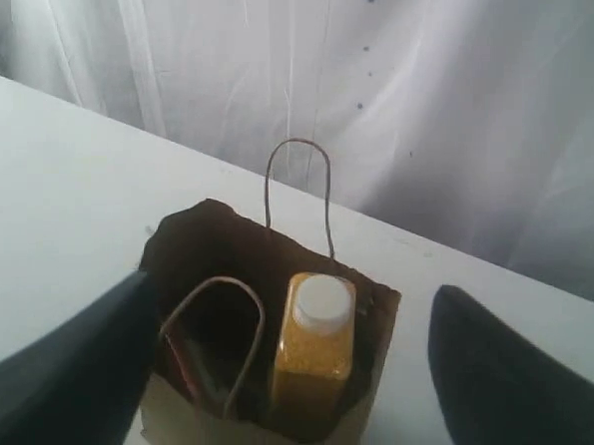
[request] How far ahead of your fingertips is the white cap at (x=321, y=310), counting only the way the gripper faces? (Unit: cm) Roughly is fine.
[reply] 19cm
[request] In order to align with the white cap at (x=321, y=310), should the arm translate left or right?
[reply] right
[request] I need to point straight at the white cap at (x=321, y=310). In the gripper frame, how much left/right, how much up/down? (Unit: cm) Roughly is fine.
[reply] right: 2cm and down: 13cm
